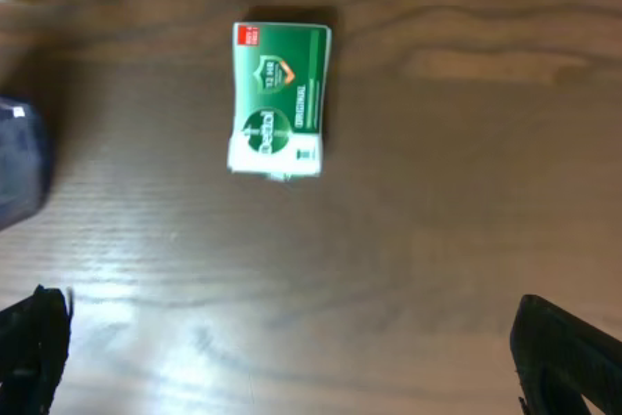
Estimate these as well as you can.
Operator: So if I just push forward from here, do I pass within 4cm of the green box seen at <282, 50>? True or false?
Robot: true
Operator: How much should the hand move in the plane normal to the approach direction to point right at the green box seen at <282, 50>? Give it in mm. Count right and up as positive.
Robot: (-5, 24)
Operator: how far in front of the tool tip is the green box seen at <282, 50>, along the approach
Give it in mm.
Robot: 184
